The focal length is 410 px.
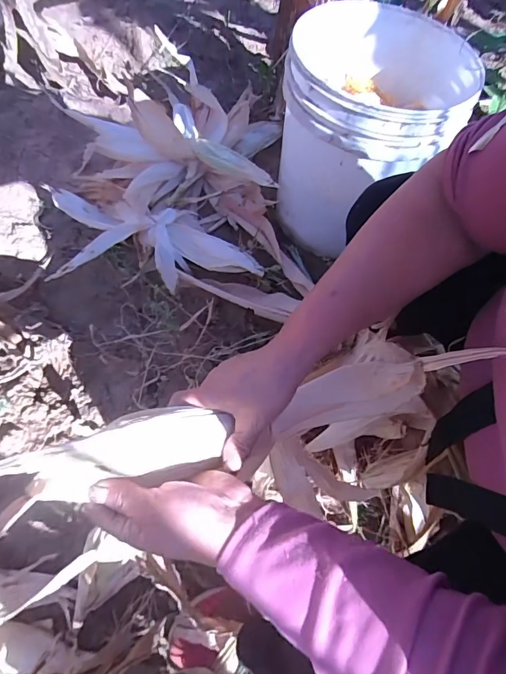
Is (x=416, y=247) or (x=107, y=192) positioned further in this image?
(x=107, y=192)

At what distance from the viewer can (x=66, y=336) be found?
0.898m

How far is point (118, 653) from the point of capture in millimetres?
704

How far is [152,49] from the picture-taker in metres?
1.106

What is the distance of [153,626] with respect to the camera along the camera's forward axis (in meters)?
0.747

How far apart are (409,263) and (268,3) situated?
1.323 meters

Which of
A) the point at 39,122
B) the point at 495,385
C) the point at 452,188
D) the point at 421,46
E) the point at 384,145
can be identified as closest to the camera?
the point at 452,188

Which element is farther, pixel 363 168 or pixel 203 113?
pixel 203 113

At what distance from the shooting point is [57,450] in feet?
0.979

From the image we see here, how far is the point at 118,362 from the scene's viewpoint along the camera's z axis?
0.867 meters

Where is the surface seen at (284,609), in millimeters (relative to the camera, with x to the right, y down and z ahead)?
(23, 181, 302)

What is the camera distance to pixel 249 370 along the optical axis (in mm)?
381

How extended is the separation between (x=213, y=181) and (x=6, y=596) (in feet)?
2.704

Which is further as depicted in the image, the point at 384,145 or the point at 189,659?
the point at 189,659

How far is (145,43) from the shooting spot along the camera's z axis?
44.31 inches

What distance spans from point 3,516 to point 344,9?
103.7 centimetres

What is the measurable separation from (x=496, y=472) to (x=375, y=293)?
0.626 feet

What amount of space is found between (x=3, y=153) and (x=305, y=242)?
0.753 meters

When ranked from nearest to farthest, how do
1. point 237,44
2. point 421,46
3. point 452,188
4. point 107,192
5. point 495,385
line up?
point 452,188, point 495,385, point 421,46, point 107,192, point 237,44

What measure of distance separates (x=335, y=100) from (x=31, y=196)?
765 mm

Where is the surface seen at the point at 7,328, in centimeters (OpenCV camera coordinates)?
(-39.9, -2.0, 70.3)

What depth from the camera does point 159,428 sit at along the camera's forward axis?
1.147 feet

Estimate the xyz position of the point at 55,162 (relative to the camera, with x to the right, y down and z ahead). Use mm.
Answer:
(-480, -431, 995)
